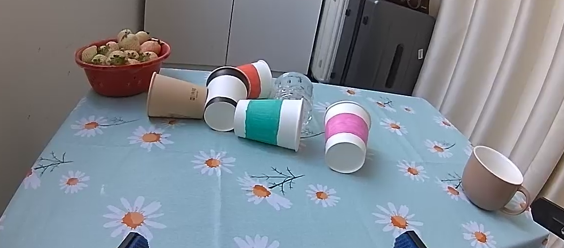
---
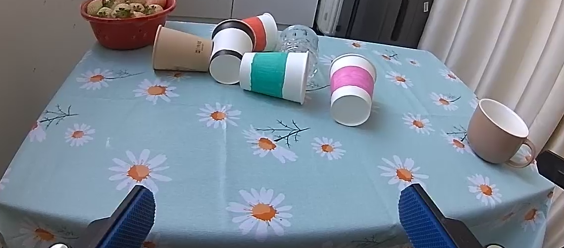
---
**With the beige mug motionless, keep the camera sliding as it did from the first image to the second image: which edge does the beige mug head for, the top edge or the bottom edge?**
the top edge

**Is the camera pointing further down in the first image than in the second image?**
no

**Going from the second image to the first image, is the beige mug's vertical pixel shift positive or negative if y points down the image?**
positive

